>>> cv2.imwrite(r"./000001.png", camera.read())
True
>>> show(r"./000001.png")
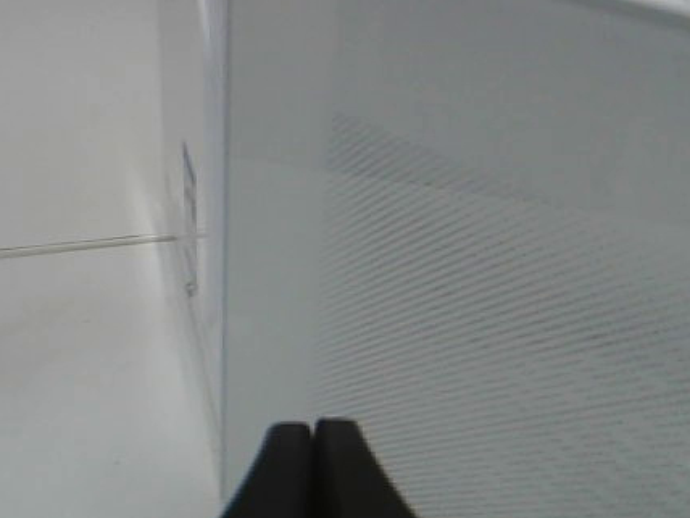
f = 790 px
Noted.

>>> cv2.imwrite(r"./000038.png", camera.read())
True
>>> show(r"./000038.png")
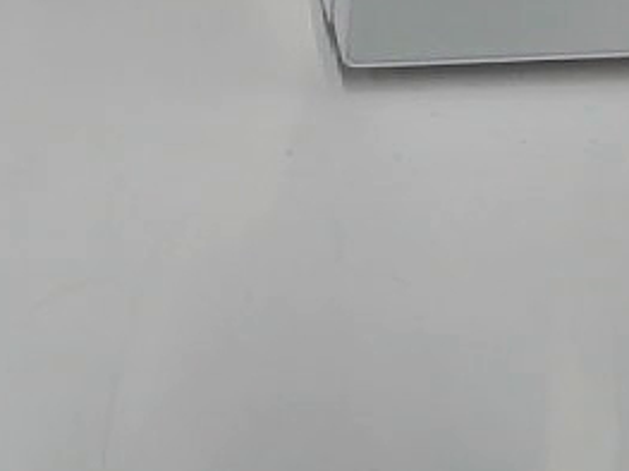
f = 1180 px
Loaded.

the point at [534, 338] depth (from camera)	44 cm
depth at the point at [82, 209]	47 cm
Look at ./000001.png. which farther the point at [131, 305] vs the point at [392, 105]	The point at [131, 305]
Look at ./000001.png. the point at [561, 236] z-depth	18 cm
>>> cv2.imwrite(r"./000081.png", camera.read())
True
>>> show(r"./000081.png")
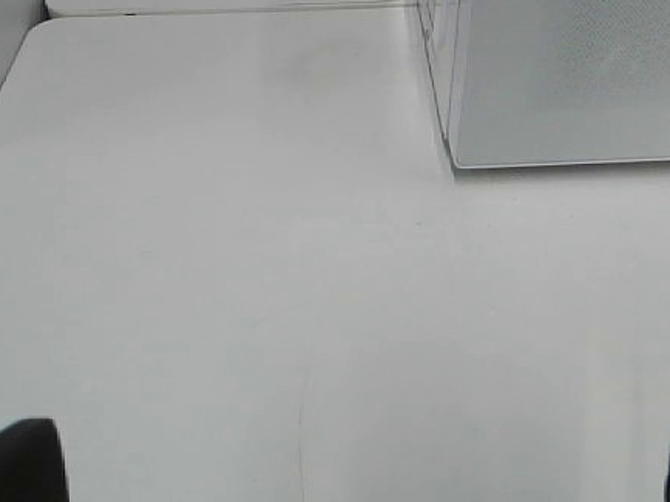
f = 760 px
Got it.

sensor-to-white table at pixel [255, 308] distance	47 cm
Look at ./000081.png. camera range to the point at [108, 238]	52 cm
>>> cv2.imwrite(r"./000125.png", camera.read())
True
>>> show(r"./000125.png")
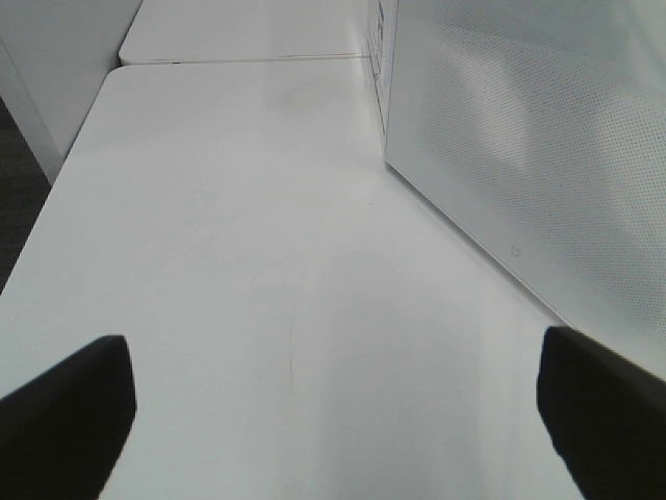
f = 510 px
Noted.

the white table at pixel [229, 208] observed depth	51 cm
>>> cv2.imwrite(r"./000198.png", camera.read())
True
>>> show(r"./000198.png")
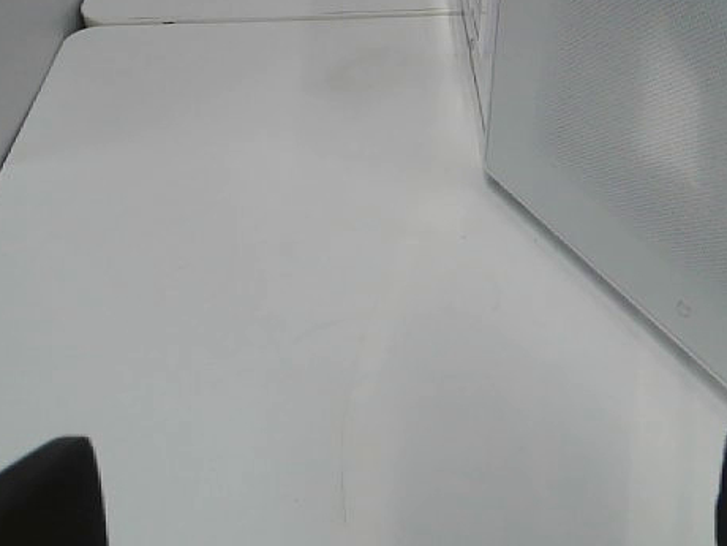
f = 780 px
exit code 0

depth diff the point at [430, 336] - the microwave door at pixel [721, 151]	11 cm
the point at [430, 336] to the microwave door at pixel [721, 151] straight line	19 cm
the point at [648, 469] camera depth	39 cm
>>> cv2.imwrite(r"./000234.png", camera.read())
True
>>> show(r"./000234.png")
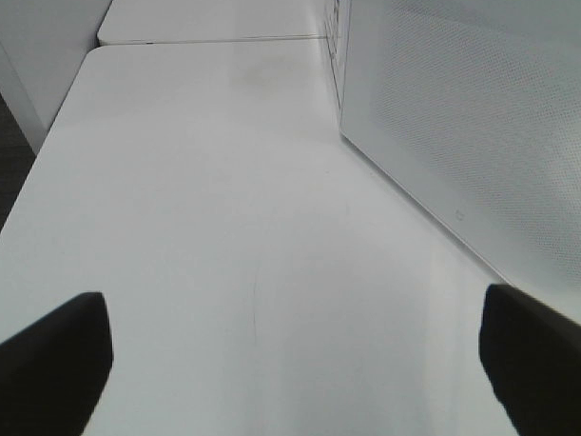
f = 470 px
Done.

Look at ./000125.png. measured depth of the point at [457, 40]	38 cm
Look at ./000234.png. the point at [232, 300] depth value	41 cm
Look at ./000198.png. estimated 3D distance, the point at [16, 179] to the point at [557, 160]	38 cm
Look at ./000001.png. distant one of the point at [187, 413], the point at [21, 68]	The point at [21, 68]
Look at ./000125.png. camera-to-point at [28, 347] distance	41 cm
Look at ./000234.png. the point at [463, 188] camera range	41 cm
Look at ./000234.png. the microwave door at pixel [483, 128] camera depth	36 cm
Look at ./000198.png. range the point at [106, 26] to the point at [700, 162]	56 cm
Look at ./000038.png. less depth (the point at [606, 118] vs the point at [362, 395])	The point at [362, 395]
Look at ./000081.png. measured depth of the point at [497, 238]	50 cm
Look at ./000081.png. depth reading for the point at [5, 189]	55 cm
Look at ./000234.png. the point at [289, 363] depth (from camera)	37 cm
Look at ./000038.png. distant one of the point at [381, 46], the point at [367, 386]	The point at [381, 46]
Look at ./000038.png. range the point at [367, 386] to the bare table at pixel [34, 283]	13 cm
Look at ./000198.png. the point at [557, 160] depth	46 cm
